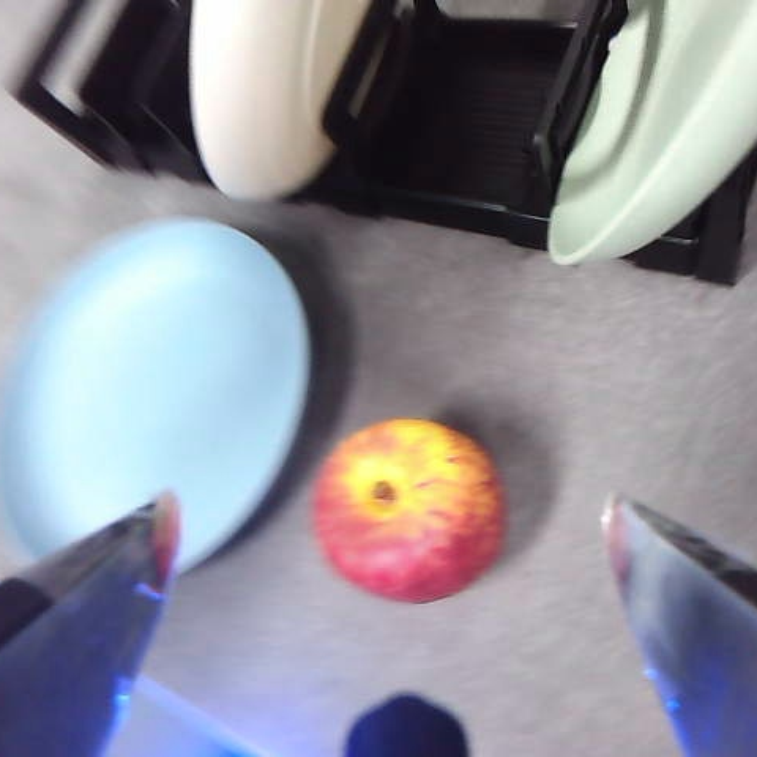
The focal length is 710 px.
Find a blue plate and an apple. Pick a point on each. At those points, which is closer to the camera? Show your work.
Blue plate: pixel (160, 374), depth: about 39.7 cm
Apple: pixel (406, 492), depth: about 25.6 cm
Depths: 25.6 < 39.7
Answer: apple
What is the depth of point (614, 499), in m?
0.29
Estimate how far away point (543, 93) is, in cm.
36.1
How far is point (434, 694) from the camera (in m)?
0.29
